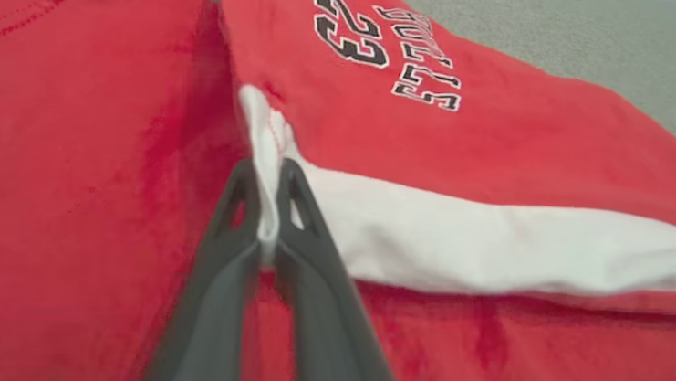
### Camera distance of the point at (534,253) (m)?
0.137

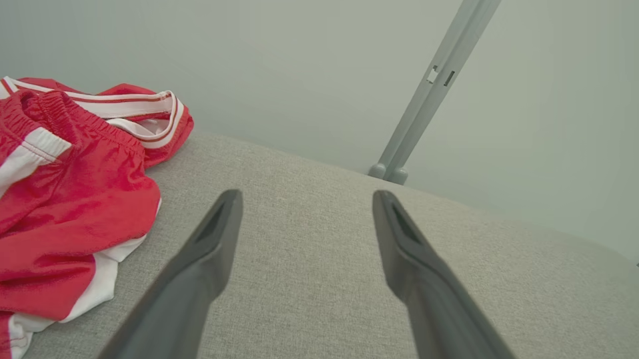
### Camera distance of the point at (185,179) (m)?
0.324

